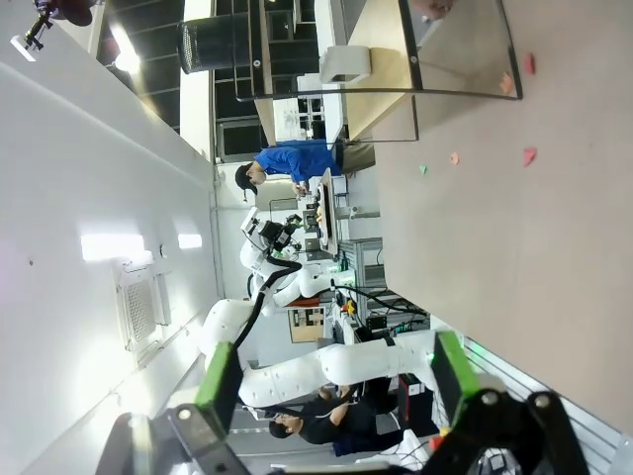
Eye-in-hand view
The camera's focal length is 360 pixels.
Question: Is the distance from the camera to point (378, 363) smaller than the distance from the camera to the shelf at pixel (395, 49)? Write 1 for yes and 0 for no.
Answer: 0

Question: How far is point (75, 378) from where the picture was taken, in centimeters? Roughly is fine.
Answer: ~182 centimeters.

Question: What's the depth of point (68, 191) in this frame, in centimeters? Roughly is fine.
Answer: ~197 centimeters.

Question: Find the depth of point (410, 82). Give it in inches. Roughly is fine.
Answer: ~15 inches.

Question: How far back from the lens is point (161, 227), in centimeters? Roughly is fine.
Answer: ~362 centimeters.

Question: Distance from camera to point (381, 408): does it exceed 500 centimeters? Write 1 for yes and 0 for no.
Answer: 0

